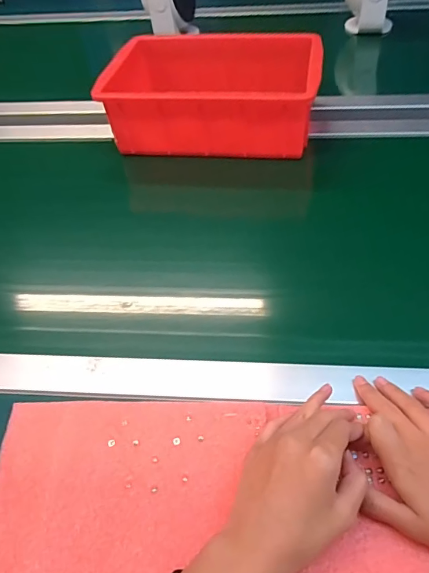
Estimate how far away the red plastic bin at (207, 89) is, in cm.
63.1
